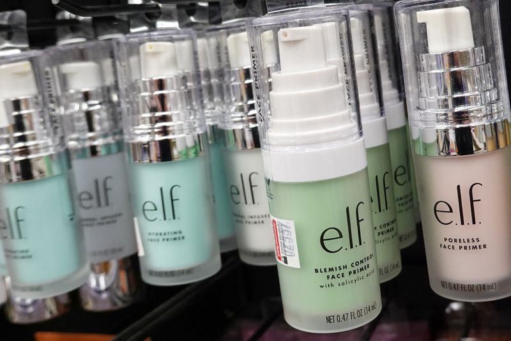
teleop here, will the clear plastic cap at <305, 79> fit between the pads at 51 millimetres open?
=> Yes
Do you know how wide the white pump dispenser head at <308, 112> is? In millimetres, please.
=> 24
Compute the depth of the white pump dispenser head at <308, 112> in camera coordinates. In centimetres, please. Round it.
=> 30
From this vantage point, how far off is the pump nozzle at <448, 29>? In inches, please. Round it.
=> 12
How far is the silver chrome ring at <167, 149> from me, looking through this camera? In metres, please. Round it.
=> 0.34
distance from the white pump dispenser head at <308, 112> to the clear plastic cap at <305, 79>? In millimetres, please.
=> 10
